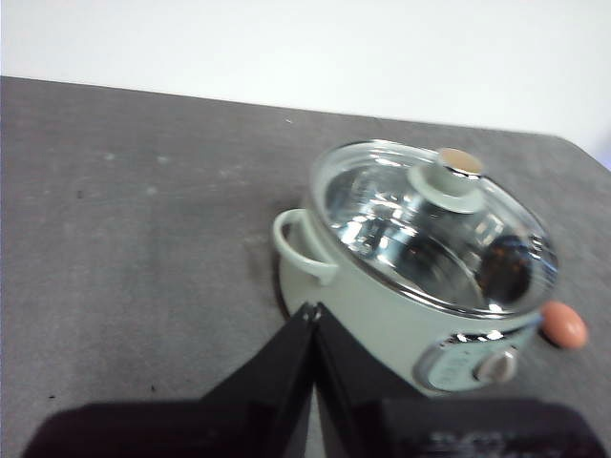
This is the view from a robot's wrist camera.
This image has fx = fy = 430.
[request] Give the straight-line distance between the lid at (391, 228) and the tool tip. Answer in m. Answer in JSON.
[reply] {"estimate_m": 0.384}
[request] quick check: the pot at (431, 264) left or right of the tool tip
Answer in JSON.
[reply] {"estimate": "right"}
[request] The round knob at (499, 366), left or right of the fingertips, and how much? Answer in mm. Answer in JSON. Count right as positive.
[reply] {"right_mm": 147}
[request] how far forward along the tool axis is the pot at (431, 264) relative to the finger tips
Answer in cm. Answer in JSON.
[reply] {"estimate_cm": 34.4}
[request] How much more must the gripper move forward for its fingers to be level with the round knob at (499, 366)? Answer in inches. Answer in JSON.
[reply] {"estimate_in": 6.6}
